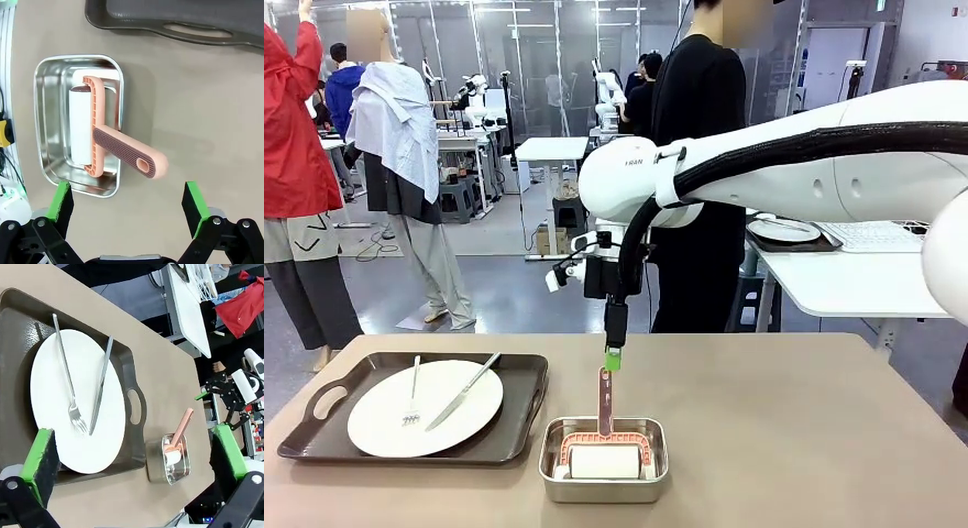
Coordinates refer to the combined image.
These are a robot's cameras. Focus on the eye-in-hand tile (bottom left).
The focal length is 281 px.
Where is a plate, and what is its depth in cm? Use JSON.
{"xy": [50, 399], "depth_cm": 42.3}
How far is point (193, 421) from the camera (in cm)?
105.6
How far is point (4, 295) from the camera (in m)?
0.376
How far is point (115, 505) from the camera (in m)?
0.507
